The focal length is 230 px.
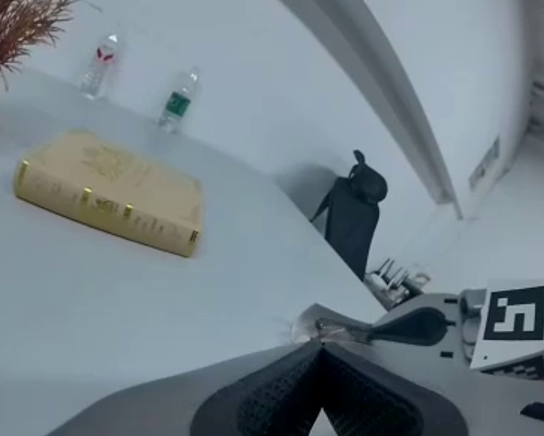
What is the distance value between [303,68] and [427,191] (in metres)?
1.535

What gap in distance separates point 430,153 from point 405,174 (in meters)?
0.240

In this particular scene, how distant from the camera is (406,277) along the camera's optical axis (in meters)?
1.935

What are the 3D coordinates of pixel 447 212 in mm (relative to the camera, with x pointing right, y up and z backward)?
(1820, 87, -1944)

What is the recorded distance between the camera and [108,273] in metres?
0.202

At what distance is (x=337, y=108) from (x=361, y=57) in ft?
0.827

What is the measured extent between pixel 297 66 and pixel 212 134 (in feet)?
1.345

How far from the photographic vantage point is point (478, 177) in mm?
1635

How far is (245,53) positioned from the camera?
70.0 centimetres

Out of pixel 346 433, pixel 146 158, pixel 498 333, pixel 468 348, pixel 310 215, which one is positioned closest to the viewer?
pixel 346 433

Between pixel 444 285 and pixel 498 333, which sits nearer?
pixel 498 333

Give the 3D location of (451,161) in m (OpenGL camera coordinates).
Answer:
(1.243, 0.429, -1.273)

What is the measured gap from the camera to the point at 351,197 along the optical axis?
0.957 m

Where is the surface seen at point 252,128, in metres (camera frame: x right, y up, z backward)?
(-0.082, 0.353, -0.876)

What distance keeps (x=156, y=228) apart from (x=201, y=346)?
0.140 meters

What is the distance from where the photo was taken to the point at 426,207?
1.799m

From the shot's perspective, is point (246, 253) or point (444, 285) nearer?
point (246, 253)

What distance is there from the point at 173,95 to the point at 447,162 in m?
1.623

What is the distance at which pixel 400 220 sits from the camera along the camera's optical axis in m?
1.743

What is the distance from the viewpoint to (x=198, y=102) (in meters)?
0.750

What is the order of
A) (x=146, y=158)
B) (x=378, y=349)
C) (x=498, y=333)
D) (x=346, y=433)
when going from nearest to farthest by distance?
(x=346, y=433), (x=498, y=333), (x=378, y=349), (x=146, y=158)

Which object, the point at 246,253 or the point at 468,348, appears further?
the point at 246,253

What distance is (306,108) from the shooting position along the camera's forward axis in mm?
903
